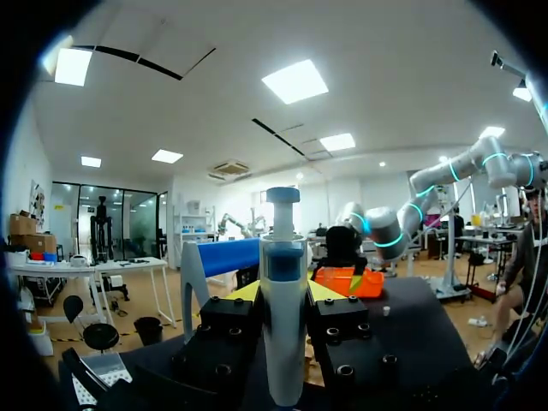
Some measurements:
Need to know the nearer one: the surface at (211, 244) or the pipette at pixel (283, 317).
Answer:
The pipette at pixel (283, 317).
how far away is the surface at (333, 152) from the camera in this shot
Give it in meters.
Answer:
Around 3.78 meters.
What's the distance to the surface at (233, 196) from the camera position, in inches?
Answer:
Around 238 inches.
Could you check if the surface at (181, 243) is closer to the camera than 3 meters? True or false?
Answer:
False.
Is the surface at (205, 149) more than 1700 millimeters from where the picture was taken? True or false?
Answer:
True.
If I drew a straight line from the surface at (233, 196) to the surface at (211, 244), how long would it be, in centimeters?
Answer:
Around 595 centimeters.
